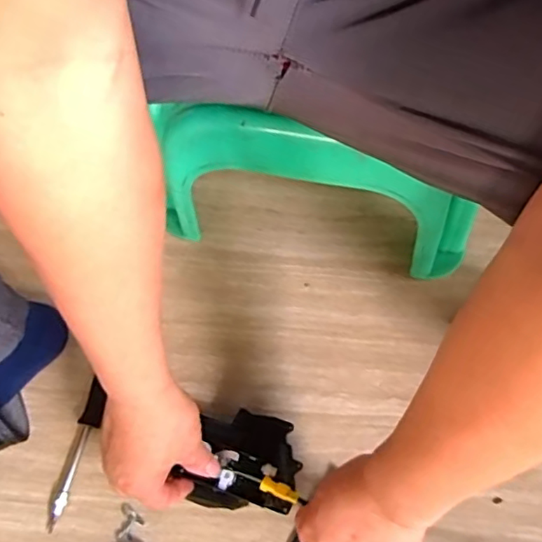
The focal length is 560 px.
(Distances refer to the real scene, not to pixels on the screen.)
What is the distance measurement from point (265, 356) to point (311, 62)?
354 mm

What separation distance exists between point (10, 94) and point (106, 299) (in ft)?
0.426

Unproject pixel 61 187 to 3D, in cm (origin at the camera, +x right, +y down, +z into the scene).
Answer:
(-10.6, -4.3, 29.9)

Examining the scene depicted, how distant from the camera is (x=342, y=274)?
0.627 m

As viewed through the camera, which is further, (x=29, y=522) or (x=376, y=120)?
(x=29, y=522)

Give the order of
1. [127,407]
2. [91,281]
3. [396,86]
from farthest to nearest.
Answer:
[127,407], [91,281], [396,86]

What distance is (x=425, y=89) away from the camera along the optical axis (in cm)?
29.8

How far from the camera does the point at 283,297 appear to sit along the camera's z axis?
0.625 meters

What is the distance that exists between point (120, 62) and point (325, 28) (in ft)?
0.363

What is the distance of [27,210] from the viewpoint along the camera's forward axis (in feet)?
0.994

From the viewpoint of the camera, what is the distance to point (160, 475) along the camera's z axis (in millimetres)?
441

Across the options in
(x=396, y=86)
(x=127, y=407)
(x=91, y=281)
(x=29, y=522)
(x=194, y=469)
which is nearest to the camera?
(x=396, y=86)

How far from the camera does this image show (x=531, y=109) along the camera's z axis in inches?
10.56

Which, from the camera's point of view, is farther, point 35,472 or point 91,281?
point 35,472

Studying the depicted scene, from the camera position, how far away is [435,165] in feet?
1.045

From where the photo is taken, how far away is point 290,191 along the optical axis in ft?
2.201

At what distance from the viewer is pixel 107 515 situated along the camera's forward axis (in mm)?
552

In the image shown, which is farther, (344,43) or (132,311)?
(132,311)

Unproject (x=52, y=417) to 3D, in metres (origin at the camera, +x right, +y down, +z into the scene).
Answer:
(-0.217, 0.147, 0.588)

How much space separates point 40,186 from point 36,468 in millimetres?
384

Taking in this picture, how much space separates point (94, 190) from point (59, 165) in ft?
0.070

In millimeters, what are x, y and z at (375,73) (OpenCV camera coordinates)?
(59, -111, 307)

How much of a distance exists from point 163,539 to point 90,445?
4.58 inches
